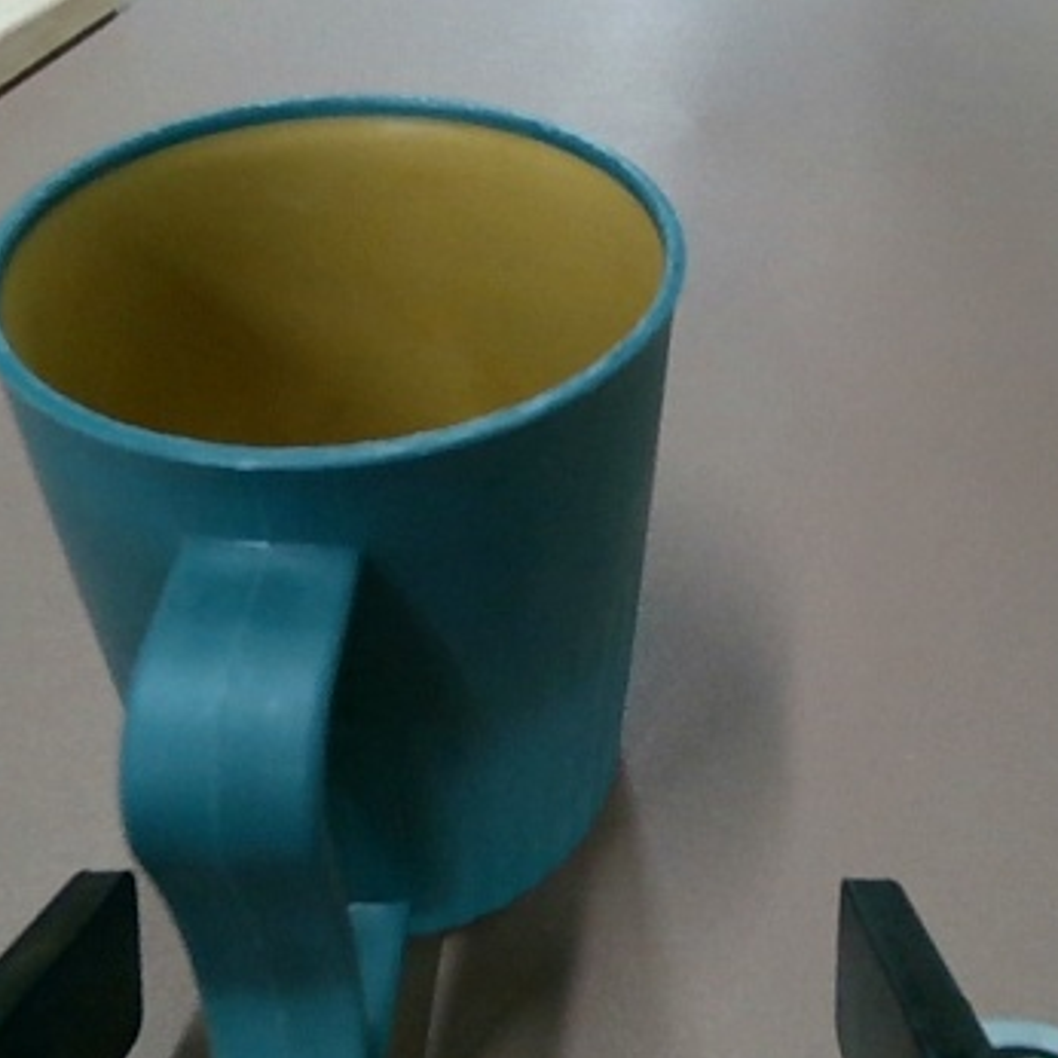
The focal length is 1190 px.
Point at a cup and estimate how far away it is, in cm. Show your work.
Pixel: (325, 353)
Edges: (274, 104), (513, 897)
Apparent size = sqrt((513 - 274)^2 + (897 - 104)^2) = 828 px
True size: about 11.5 cm
Depth = focal length * true size / apparent size = 1190 * 11.5 / 828 = 16.5 cm
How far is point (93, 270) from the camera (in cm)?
14.9
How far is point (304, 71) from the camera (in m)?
0.41
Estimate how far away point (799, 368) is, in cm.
28.0
